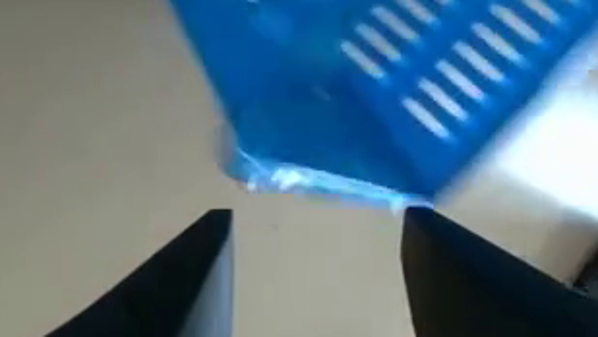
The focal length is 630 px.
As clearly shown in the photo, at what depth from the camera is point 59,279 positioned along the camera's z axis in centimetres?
16.6

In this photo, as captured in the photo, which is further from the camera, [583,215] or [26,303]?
[583,215]

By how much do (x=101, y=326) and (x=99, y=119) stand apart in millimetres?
96

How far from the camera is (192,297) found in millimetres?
72

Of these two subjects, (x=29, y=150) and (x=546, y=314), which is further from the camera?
(x=29, y=150)

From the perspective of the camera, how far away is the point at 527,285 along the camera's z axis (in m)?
0.079

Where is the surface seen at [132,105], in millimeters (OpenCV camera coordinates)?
(-42, -16, 157)

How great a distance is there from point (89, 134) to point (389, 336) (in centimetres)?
20.2

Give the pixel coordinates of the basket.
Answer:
[473, 4]

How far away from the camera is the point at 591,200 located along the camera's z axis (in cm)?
40.7

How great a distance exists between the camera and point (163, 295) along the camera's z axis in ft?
0.239

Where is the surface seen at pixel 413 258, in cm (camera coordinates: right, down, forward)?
(1.8, 1.5, 10.5)

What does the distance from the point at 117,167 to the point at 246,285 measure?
0.246ft

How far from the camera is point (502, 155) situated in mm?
303

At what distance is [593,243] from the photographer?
44.7 centimetres

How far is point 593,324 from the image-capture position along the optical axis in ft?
0.229

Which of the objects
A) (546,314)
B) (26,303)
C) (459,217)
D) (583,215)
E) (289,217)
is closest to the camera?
(546,314)
